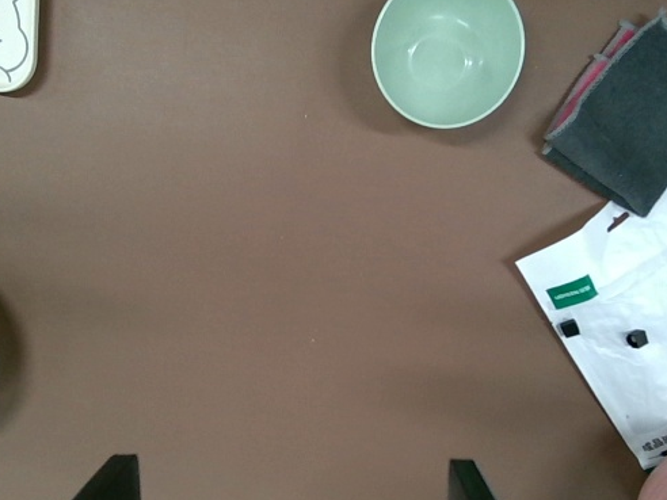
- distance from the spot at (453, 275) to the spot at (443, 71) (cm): 18.5
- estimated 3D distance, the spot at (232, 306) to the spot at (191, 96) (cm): 20.0
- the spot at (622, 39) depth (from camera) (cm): 46.1
